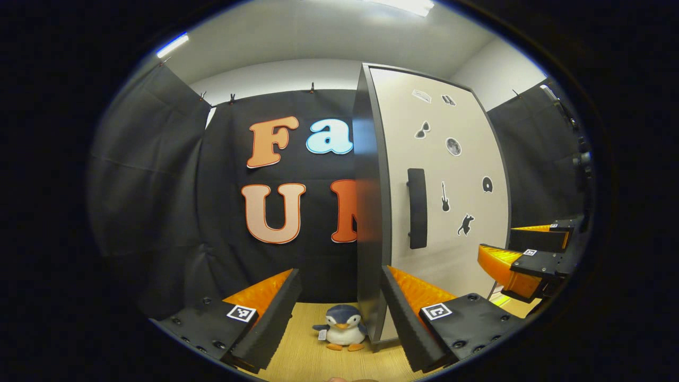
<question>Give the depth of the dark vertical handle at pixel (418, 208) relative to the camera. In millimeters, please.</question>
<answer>236 millimeters</answer>
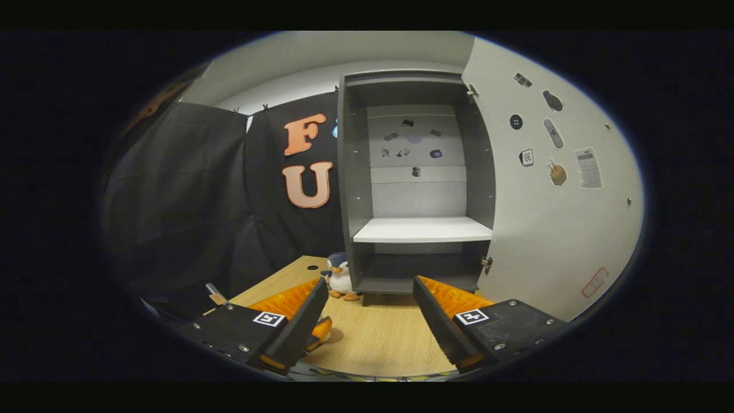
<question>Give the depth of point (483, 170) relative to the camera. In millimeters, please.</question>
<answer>489 millimeters</answer>
